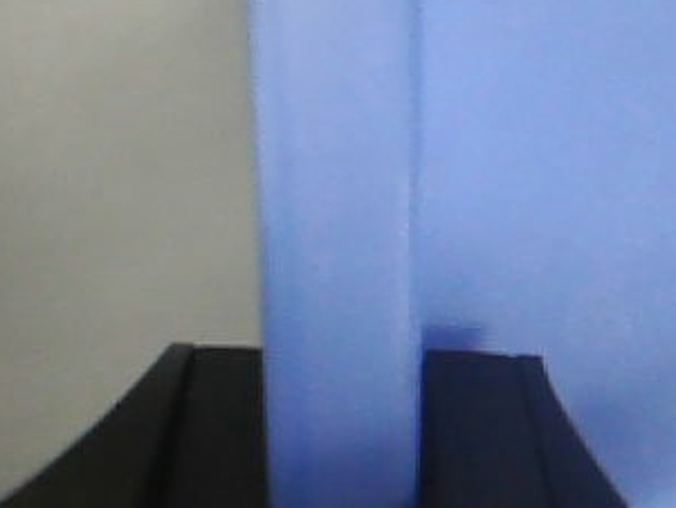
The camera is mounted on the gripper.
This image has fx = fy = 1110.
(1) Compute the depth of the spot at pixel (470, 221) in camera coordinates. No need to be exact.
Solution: I'd say 6 in.
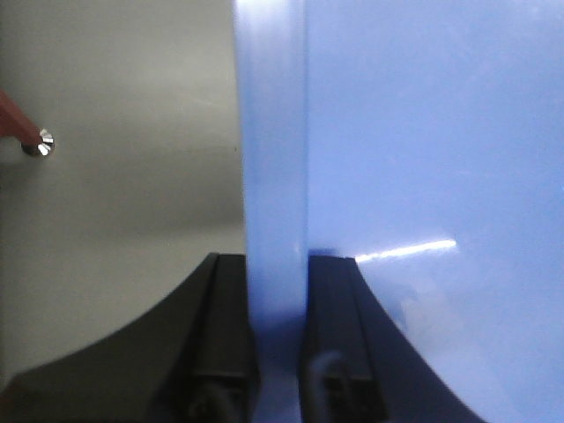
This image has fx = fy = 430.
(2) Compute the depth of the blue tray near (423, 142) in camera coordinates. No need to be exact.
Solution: I'd say 6 in.
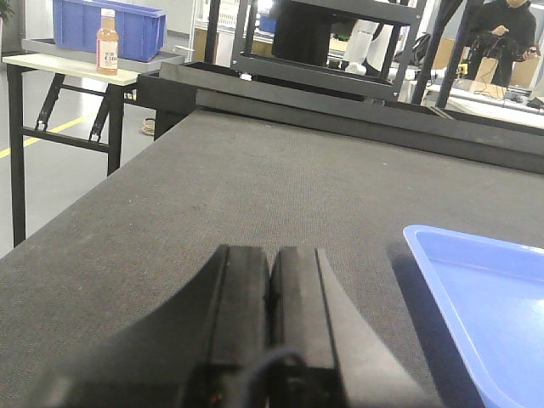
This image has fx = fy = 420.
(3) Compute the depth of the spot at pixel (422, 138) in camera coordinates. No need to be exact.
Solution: I'd say 36 in.
